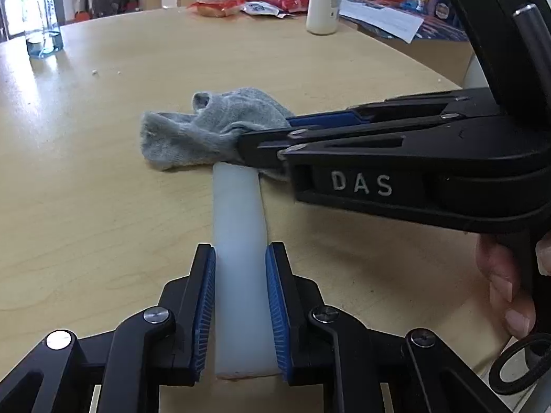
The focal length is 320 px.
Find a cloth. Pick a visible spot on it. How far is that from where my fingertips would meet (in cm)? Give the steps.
Where the fingertips would meet: pixel (238, 254), depth ~ 13.1 cm
Cloth: pixel (173, 139), depth ~ 17.3 cm
Forward = object depth - fingertip depth = 17.3 - 13.1 = 4.2 cm
Right of the fingertips ~ -3.5 cm
Down from the fingertips ~ -5.1 cm
Total distance = sqrt(forward**2 + right**2 + down**2) = sqrt(4.2**2 + (-3.5)**2 + (-5.1)**2) = 7.5 cm
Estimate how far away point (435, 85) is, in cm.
31.3
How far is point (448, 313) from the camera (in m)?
0.111
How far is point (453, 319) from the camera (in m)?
0.108
